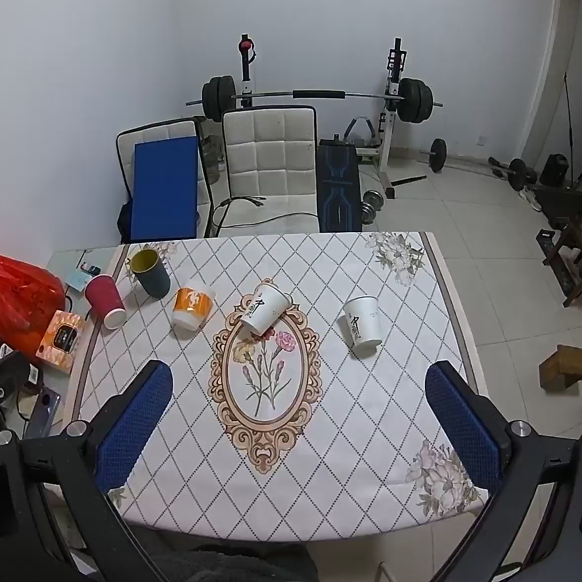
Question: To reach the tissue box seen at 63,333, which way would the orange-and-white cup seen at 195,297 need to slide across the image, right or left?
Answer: Left

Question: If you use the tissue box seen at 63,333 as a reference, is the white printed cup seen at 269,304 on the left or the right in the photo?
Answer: Right

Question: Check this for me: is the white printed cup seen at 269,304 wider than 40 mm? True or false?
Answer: True

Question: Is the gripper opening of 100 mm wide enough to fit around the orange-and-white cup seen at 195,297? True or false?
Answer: True

